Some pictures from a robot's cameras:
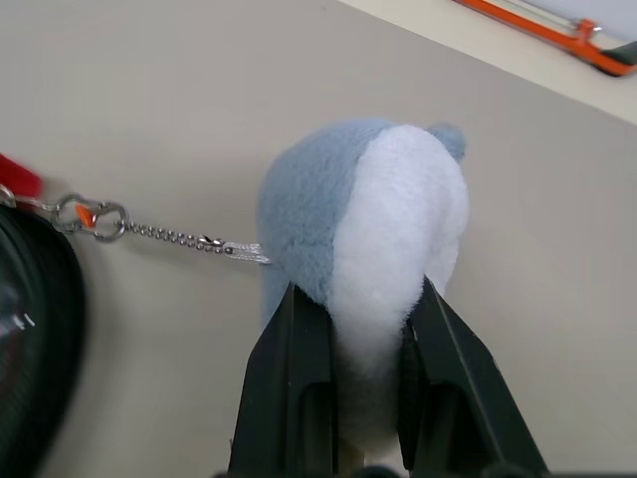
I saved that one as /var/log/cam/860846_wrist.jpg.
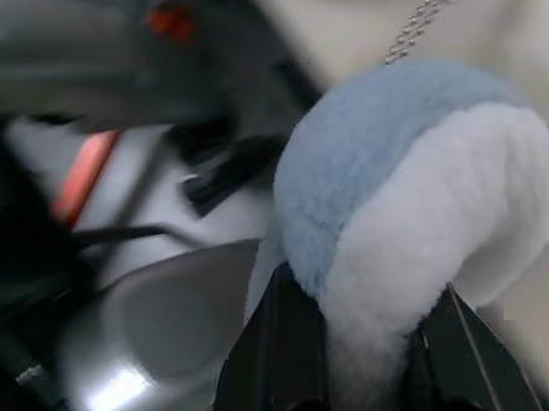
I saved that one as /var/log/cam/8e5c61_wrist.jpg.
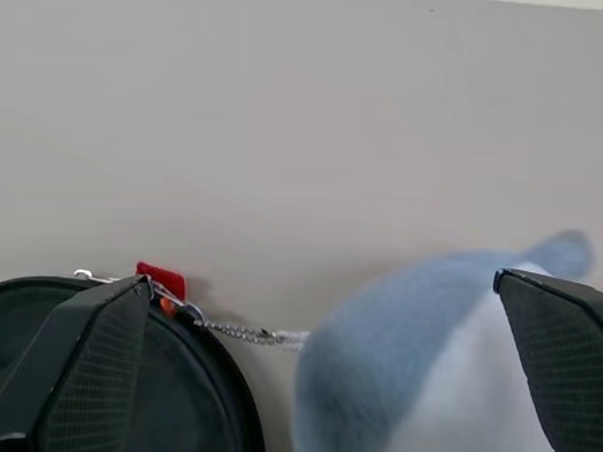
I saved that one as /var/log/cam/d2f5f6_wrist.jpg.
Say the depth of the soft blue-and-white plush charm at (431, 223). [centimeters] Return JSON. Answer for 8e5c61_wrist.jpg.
{"answer_cm": 6.3}
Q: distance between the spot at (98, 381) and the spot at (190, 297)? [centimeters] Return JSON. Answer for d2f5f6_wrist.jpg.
{"answer_cm": 15.2}
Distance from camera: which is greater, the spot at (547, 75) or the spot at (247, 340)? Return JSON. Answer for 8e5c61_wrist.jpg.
{"answer": "spot at (547, 75)"}
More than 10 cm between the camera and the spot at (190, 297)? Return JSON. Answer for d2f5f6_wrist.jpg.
{"answer": true}
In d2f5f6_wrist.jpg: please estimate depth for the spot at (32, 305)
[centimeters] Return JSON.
{"answer_cm": 19.7}
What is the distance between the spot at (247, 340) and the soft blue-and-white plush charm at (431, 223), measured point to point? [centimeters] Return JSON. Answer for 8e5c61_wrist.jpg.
{"answer_cm": 3.0}
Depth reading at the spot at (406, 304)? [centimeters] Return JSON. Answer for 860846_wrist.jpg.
{"answer_cm": 6.6}
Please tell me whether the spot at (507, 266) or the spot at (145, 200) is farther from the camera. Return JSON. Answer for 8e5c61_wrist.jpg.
{"answer": "spot at (145, 200)"}
